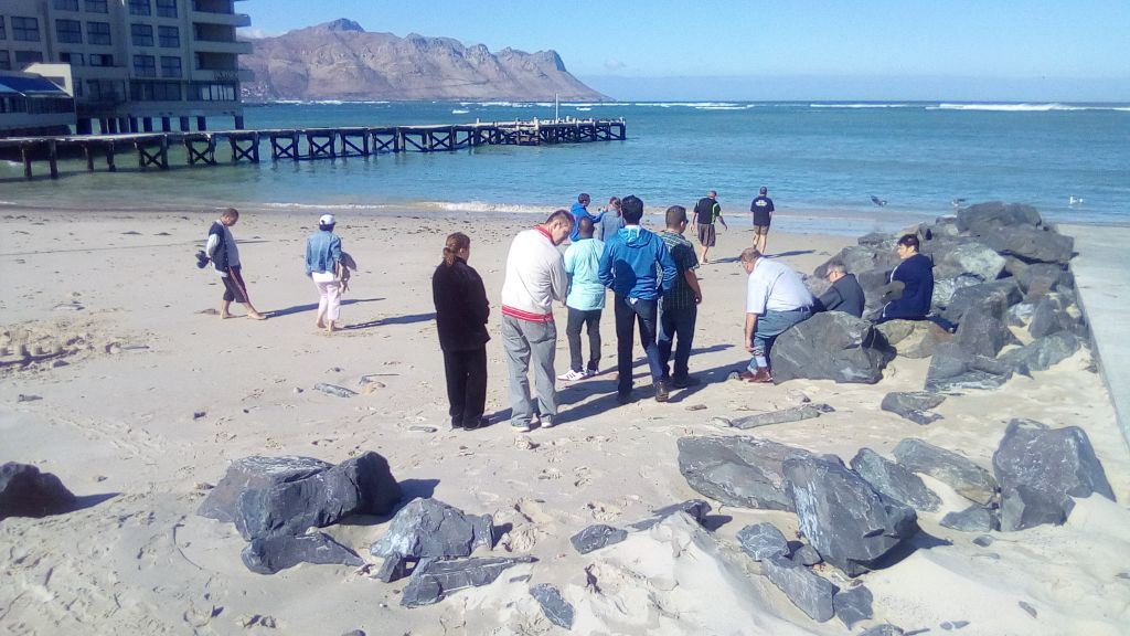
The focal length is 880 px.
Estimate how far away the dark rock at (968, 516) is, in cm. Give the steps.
Edges: (940, 520), (998, 520)
Physical size ≈ 30.6 cm
Size in pixels = 998 − 940 = 58 px
Depth = focal length × physical size ÷ size in pixels = 880 × 30.6 ÷ 58 = 464.3 cm
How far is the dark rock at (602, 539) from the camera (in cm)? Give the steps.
Edges: (573, 548), (625, 529)
Physical size ≈ 27.7 cm
Size in pixels = √((625 − 573)² + (548 − 529)²) = 55 px
Depth = focal length × physical size ÷ size in pixels = 880 × 27.7 ÷ 55 = 443.2 cm
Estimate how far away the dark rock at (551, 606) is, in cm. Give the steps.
Edges: (533, 585), (571, 628)
Physical size ≈ 25.6 cm
Size in pixels = √((571 − 533)² + (628 − 585)²) = 57 px
Depth = focal length × physical size ÷ size in pixels = 880 × 25.6 ÷ 57 = 395.2 cm
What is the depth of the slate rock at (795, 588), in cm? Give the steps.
Edges: (761, 560), (834, 616)
Physical size ≈ 41.3 cm
Size in pixels = √((834 − 761)² + (616 − 560)²) = 92 px
Depth = focal length × physical size ÷ size in pixels = 880 × 41.3 ÷ 92 = 395.0 cm
